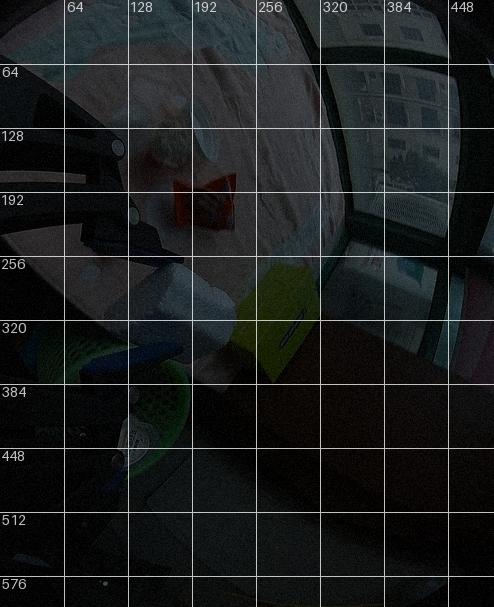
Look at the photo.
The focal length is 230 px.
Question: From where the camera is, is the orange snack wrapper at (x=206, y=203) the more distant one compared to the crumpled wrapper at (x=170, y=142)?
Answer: Yes.

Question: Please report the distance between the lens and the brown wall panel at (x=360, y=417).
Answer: 15.0 inches.

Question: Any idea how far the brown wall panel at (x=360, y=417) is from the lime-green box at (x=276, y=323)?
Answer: 10.5 inches.

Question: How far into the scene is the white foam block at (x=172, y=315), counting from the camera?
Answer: 4.6 inches.

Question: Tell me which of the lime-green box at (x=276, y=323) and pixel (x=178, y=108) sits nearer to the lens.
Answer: Pixel (x=178, y=108).

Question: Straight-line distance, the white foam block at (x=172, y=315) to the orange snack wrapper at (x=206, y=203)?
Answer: 7.9 inches.

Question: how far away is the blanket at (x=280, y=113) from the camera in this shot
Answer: 13.7 inches.

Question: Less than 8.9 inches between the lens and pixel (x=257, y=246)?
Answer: No.

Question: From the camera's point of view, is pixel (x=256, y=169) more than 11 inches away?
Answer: Yes.

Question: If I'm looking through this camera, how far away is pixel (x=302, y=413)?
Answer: 17.2 inches.

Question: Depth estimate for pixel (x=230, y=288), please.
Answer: 16.7 inches.

